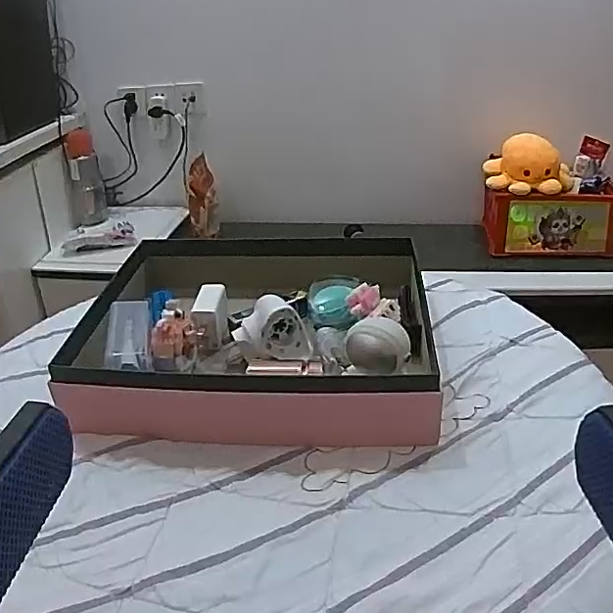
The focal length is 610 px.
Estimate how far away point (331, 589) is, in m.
0.294
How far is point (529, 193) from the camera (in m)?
1.327
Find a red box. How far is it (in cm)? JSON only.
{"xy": [547, 206], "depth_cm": 134.3}
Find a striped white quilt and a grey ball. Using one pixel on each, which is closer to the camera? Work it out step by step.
Striped white quilt: at (293, 588), depth ≈ 29.5 cm
Grey ball: at (376, 345), depth ≈ 41.9 cm
Compare the depths: 29.5 < 41.9
Closer: striped white quilt
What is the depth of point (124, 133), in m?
1.615
